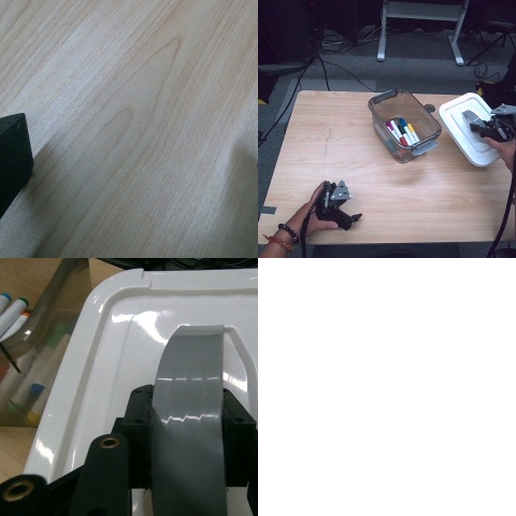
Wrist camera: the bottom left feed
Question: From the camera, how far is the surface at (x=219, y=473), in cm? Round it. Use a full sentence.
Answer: The camera sees the surface at (x=219, y=473) at a depth of 7 centimeters.

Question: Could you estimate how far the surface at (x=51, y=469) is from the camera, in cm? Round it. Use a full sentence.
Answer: The surface at (x=51, y=469) has a depth from the camera of 10 centimeters.

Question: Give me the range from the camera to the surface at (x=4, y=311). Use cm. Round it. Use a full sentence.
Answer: In this image, the depth of the surface at (x=4, y=311) is roughly 33 centimeters.

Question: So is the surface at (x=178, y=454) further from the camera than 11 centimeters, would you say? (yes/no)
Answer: no

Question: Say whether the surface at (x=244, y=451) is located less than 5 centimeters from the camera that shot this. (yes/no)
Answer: no

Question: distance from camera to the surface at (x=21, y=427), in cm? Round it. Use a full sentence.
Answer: The distance from the camera to the surface at (x=21, y=427) is 26 centimeters.

